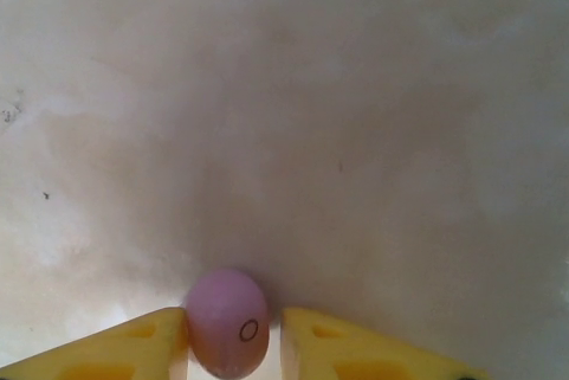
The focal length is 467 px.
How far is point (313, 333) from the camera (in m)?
0.078
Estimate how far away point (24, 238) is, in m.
0.114
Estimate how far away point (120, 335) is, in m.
0.077
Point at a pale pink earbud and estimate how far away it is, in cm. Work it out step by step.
Pixel: (229, 320)
Edges: (221, 268), (238, 378)
Size in the image = sqrt((238 - 221)^2 + (378 - 268)^2) = 111 px
Actual size ≈ 2.1 cm
Depth = focal length * actual size / size in the image = 467 * 2.1 / 111 = 8.8 cm
